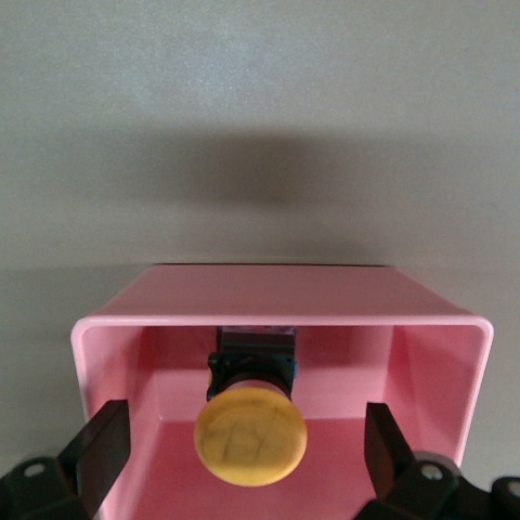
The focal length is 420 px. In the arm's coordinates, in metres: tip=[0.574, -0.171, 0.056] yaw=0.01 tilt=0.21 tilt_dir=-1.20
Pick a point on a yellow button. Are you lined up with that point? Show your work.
Yellow button: at (250, 432)
Where the gripper would land: (251, 414)
Error right in the image ≈ 0.000 m
Error up in the image ≈ 0.011 m, ignoring height (the point only appears below the landing spot because of the viewpoint)
Image right, in the arm's axes = (cos(yaw), sin(yaw)) = (cos(0.01), sin(0.01)) = (1.000, 0.010)
Image up, in the arm's axes = (-sin(yaw), cos(yaw)) = (-0.010, 1.000)
Move = error right × image right + error up × image up = 0.000 × (1.000, 0.010) + 0.011 × (-0.010, 1.000) = (0.000, 0.011) m
New position = tip + move = (0.574, -0.171) + (0.000, 0.011) = (0.574, -0.160) m
Distance to move = √(0.000² + 0.011²) = 0.011 m
Lined up (within 0.02 m)? 0.011 < 0.02, so yes
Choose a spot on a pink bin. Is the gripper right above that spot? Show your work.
Pink bin: at (380, 340)
Where the gripper would land: (251, 414)
Error right in the image ≈ 0.070 m
Error up in the image ≈ -0.002 m
Image right, in the arm's axes = (cos(yaw), sin(yaw)) = (cos(0.01), sin(0.01)) = (1.000, 0.010)
Image up, in the arm's axes = (-sin(yaw), cos(yaw)) = (-0.010, 1.000)
Move = error right × image right + error up × image up = 0.070 × (1.000, 0.010) + (-0.002) × (-0.010, 1.000) = (0.070, -0.001) m
New position = tip + move = (0.574, -0.171) + (0.070, -0.001) = (0.644, -0.172) m
Distance to move = √(0.070² + (-0.001)²) = 0.070 m
Lined up (within 0.02 m)? 0.070 ≥ 0.02, so no
